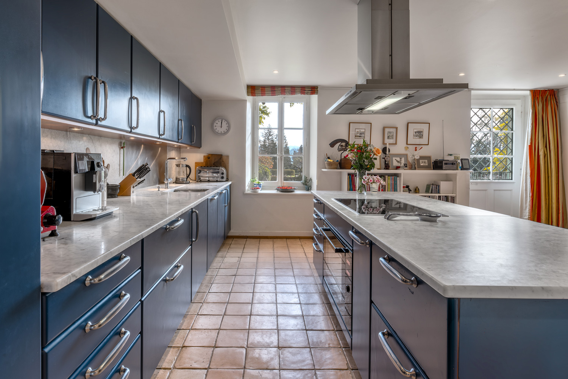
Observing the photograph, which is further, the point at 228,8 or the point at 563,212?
the point at 563,212

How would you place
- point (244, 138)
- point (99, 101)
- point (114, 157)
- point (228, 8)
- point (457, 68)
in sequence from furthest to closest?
point (244, 138), point (457, 68), point (114, 157), point (228, 8), point (99, 101)

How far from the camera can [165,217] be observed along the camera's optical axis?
5.49 feet

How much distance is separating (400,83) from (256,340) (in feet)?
6.46

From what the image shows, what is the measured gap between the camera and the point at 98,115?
1.69m

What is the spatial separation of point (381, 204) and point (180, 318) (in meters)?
1.62

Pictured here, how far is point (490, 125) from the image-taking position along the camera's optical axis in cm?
550

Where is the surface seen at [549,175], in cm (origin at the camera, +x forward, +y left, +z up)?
(506, -440, 23)

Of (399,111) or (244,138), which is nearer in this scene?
(399,111)

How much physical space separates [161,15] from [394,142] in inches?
156

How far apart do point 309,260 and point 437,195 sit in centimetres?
252

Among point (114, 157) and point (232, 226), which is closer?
point (114, 157)

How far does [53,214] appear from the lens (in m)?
1.17

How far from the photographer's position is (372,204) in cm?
227

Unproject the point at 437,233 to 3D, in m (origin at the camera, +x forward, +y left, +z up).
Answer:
(1.34, -0.67, -0.19)

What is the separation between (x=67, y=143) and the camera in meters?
2.06

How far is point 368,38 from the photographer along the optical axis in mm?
2332

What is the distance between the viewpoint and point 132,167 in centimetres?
314

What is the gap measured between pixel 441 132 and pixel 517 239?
4305mm

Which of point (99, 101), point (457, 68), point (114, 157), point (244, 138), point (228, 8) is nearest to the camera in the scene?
point (99, 101)

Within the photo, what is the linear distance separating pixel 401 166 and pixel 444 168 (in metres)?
0.65

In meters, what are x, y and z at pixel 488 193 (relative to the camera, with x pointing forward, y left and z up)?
(5.46, -3.67, -0.07)

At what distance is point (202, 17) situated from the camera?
2055 mm
